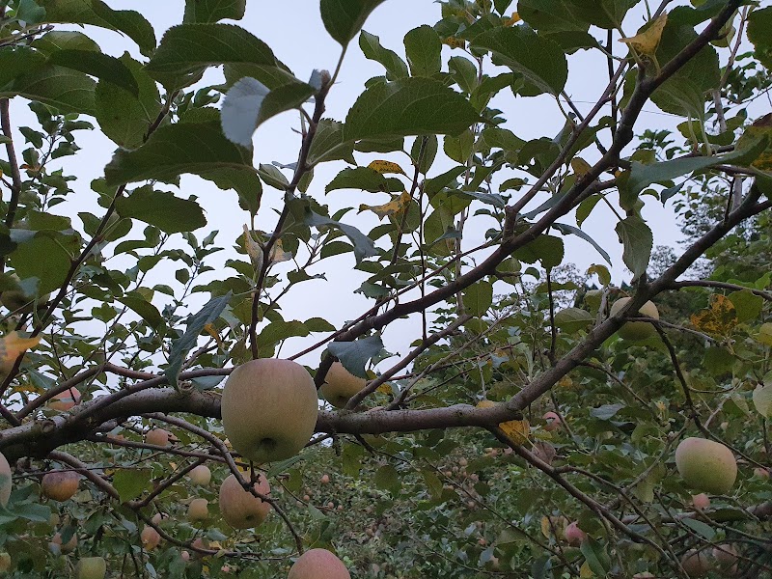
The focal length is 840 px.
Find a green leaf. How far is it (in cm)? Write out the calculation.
Location: (178, 153)
Endpoints: (104, 169), (247, 150)
Span in pixels = sqrt((247 - 104)^2 + (169 - 150)^2) = 144 px
Real span ≈ 8.7 cm
Depth = focal length * real span / span in pixels = 840 * 8.7 / 144 = 50.7 cm
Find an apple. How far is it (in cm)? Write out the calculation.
Location: (269, 409)
Endpoints: (260, 463), (278, 359)
Span in pixels = sqrt((278 - 260)^2 + (463 - 359)^2) = 106 px
Real span ≈ 8.4 cm
Depth = focal length * real span / span in pixels = 840 * 8.4 / 106 = 66.6 cm
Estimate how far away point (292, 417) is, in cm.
66.8
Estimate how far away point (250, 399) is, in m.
0.661
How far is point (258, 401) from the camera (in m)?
0.659
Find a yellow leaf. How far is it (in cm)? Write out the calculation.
Location: (390, 206)
Endpoints: (360, 212), (411, 200)
Span in pixels = sqrt((411 - 360)^2 + (212 - 200)^2) = 52 px
Real span ≈ 4.9 cm
Depth = focal length * real span / span in pixels = 840 * 4.9 / 52 = 79.2 cm
